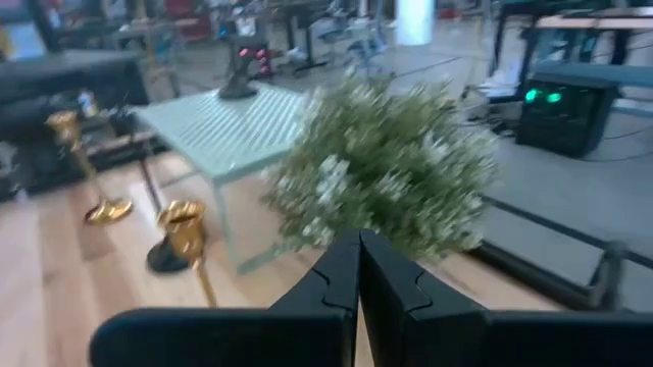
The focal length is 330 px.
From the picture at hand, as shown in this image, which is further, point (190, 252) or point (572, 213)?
point (572, 213)

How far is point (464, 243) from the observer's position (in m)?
0.23

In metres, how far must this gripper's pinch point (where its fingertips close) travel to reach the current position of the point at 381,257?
0.03

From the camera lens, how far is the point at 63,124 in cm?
43.4

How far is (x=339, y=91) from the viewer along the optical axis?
0.26m

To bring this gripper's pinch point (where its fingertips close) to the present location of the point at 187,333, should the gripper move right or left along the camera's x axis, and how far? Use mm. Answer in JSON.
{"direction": "left", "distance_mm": 25}

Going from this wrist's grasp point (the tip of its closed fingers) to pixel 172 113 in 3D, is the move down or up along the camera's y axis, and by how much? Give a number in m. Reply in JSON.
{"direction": "up", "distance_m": 0.128}

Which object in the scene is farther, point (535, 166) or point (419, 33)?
point (419, 33)

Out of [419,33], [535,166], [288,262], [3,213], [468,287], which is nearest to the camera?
[468,287]

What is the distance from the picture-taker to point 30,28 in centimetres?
106.7

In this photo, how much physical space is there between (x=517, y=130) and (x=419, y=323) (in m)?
2.73

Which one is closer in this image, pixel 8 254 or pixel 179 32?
pixel 8 254

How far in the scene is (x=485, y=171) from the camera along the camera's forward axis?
242 mm

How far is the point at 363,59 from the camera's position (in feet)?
13.75

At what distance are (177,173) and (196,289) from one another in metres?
0.32

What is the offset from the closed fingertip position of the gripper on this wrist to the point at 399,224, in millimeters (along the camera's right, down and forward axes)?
(43, 11, 137)

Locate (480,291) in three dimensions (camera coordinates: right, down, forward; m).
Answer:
(0.161, 0.111, 0.345)

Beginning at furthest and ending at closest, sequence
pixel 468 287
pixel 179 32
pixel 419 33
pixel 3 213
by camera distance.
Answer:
pixel 419 33 → pixel 179 32 → pixel 3 213 → pixel 468 287

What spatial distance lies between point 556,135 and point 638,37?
710mm

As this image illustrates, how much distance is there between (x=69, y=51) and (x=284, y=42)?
3054 mm

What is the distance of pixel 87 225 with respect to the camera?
1.618 ft

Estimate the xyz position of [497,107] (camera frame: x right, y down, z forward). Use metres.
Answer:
(1.498, -0.690, 2.886)

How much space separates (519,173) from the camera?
2.02 metres

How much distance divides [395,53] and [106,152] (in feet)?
13.44

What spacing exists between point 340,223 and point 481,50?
4101mm

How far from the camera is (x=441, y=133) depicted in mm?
231

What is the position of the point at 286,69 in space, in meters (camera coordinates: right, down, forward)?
(-0.512, -1.443, 4.088)
